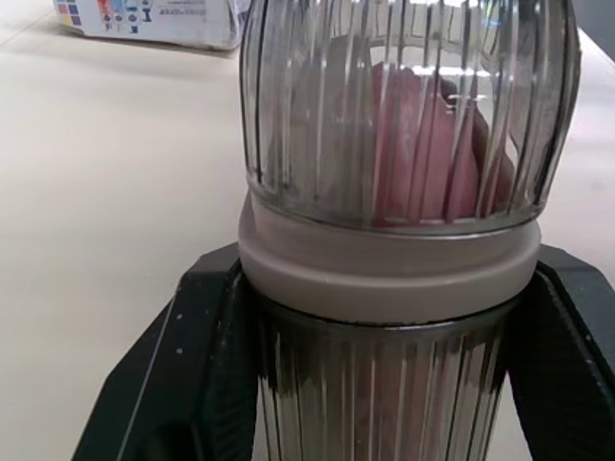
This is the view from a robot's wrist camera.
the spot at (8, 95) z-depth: 28.8 centimeters
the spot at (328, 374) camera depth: 7.5 centimeters
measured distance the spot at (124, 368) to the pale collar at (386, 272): 3.1 centimeters
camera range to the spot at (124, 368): 6.4 centimeters
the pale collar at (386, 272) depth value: 6.6 centimeters
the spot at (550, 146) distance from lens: 6.6 centimeters
